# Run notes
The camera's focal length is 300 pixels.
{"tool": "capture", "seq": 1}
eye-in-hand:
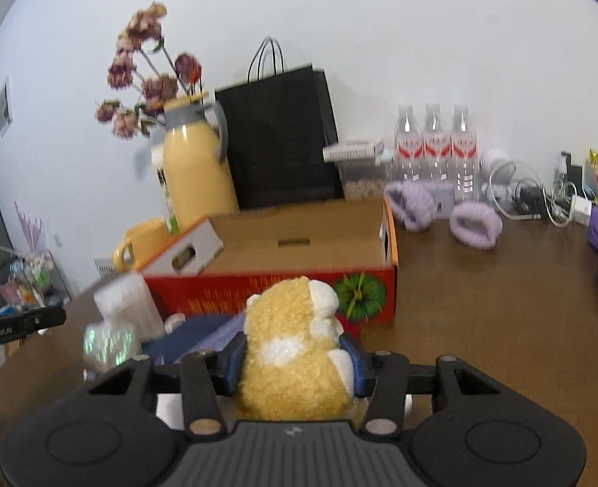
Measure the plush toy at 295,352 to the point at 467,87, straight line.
Roughly 27.1 in.
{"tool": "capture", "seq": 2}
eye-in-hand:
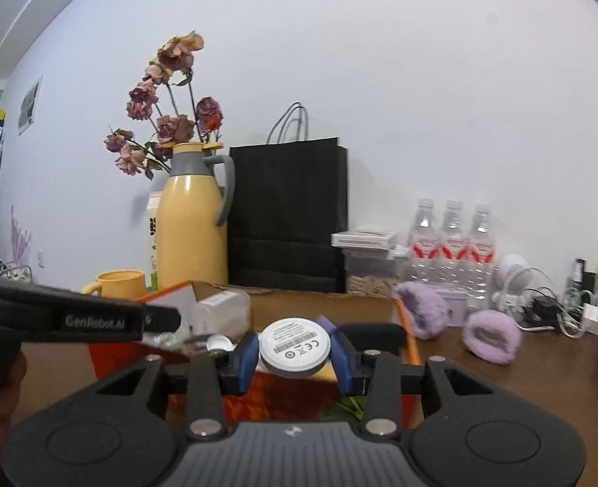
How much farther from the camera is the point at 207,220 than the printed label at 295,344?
That's about 14.5 in.
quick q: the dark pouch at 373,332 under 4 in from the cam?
no
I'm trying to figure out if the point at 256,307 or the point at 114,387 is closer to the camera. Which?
It looks like the point at 114,387 is nearer.
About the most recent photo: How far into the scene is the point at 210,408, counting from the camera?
Maybe 2.4 in.
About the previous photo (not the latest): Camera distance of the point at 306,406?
About 3.4 in.
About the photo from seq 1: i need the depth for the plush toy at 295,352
Its depth is about 4.0 in.
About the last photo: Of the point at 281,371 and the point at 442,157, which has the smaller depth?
The point at 281,371 is closer.
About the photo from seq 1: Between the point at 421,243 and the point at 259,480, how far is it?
The distance is about 18.2 in.
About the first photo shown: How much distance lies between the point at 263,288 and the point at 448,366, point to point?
Best guess: 9.3 in.
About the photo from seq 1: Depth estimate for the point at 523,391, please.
It's about 6.9 in away.
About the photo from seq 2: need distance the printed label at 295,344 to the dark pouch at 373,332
I get 5.0 in.
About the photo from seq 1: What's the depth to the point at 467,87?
I'd estimate 20.6 in.
